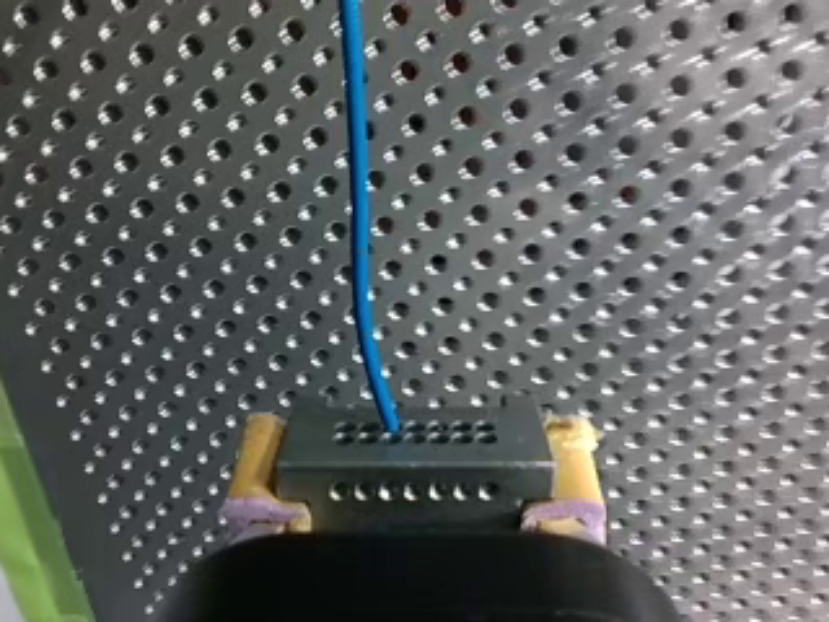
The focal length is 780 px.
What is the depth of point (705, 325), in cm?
33.8
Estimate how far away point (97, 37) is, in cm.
29.9
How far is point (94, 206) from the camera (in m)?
0.332
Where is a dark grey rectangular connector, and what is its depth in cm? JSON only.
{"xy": [446, 475], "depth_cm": 11.1}
